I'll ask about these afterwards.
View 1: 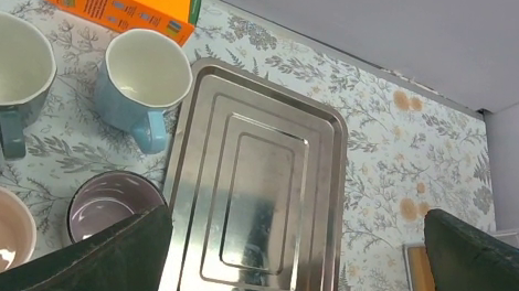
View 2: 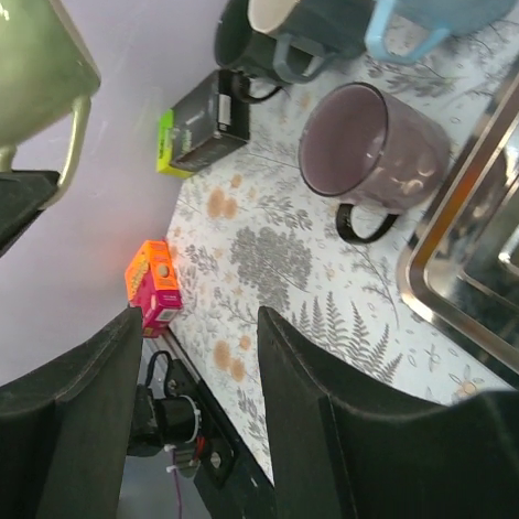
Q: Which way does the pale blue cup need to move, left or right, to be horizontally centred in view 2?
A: left
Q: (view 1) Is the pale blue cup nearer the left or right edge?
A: left
